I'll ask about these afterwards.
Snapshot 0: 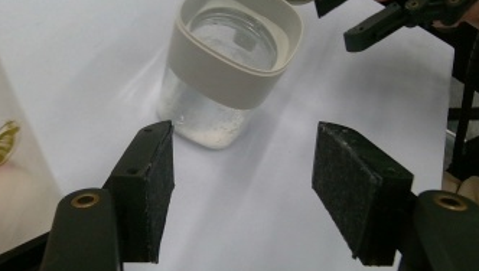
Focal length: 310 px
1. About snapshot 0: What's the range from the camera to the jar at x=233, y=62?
Approximately 17.2 cm.
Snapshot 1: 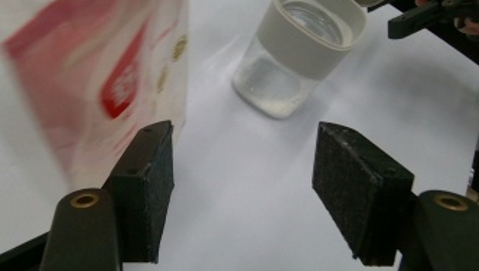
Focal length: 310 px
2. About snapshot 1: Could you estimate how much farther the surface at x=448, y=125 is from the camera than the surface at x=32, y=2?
Close to 11.7 cm.
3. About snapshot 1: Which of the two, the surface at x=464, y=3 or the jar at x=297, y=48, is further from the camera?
The surface at x=464, y=3 is deeper.
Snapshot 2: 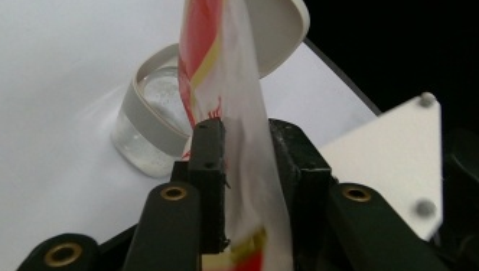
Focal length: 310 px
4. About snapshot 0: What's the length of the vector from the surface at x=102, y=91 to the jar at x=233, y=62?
Best guess: 13.5 cm.
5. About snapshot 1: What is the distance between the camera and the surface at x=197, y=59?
Roughly 32.1 cm.
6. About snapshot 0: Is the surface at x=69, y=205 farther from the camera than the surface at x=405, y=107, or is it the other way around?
The surface at x=405, y=107 is the more distant one.
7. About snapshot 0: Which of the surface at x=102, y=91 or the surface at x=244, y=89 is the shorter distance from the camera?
The surface at x=244, y=89 sits closer.
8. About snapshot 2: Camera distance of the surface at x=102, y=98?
Roughly 30.3 cm from the viewpoint.
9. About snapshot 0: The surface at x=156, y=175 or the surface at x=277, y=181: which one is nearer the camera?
The surface at x=156, y=175 is closer to the camera.
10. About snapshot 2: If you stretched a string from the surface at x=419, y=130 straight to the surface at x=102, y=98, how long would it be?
Straight line: 27.1 cm.
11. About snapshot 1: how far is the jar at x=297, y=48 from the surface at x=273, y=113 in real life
Around 8.0 cm.
